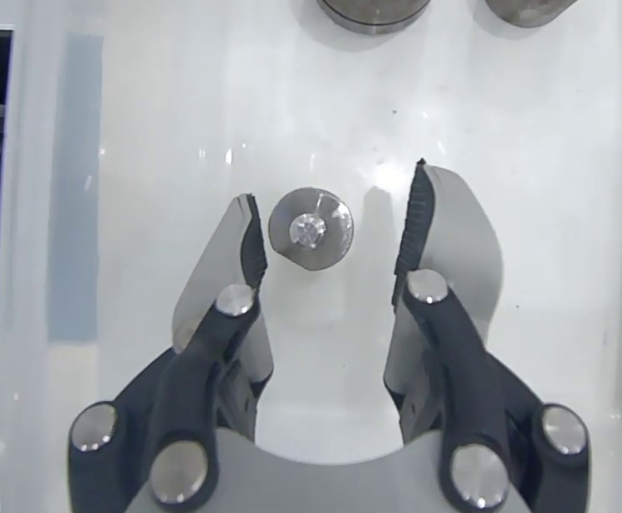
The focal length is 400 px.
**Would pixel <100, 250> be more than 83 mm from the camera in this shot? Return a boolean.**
true

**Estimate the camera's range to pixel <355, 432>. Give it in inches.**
7.0 in

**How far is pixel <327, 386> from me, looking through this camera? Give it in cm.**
17.6 cm

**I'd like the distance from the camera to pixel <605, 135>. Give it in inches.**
6.0 in

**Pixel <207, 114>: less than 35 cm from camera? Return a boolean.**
true

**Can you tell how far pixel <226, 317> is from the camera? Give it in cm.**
8.9 cm

